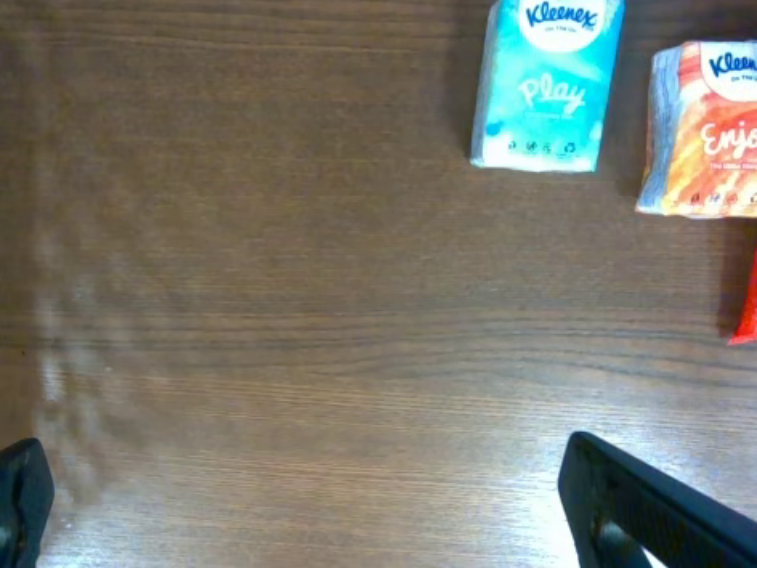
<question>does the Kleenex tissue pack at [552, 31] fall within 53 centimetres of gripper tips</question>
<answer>yes</answer>
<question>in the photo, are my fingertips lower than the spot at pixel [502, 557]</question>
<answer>no</answer>
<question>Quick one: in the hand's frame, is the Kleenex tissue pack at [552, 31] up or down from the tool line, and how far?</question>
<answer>7.1 centimetres up</answer>
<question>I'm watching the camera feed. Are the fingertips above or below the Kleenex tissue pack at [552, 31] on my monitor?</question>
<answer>below</answer>
